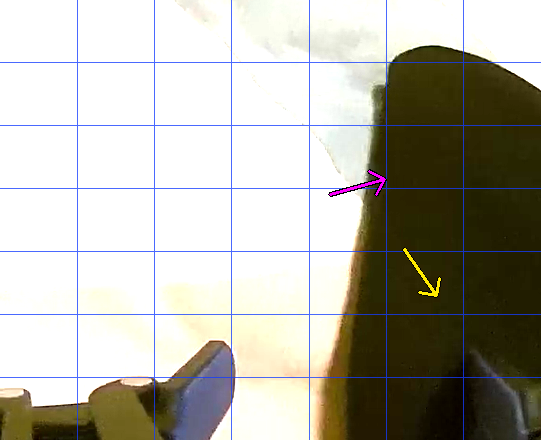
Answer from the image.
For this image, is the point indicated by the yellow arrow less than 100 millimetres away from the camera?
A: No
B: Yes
A
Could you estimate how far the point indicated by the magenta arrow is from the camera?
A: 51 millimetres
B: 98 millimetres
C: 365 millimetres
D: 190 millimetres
D
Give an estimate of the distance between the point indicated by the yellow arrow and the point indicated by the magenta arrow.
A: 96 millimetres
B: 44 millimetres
B
